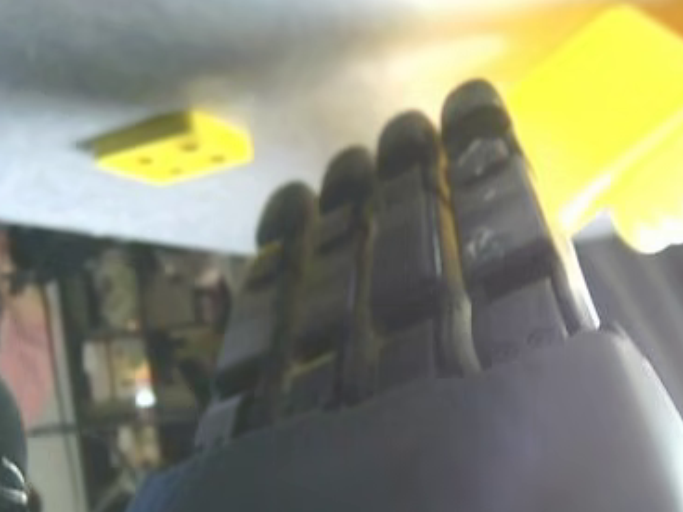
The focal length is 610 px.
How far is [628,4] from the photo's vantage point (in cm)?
17.8

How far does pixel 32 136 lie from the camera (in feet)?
0.615

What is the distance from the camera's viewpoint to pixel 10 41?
13.7 centimetres

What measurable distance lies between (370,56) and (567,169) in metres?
0.063

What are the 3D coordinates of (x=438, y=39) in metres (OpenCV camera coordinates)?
(0.027, -0.060, 0.180)

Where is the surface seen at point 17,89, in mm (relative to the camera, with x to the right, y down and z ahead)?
(-84, -43, 159)

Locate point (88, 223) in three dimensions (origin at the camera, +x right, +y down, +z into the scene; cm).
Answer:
(-12.4, -1.6, 29.3)

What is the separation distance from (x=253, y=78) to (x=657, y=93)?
105 millimetres

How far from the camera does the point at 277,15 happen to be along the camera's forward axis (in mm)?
152

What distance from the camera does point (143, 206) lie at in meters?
0.284

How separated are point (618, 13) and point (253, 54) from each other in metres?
0.095

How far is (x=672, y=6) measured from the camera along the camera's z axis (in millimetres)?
183

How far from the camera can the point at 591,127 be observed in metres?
0.161

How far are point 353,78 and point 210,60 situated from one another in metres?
0.048

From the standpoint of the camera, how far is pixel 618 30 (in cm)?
16.8

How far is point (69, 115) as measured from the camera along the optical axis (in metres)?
0.181

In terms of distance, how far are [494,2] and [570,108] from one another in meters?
0.033

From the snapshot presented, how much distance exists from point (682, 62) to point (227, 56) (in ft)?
0.368
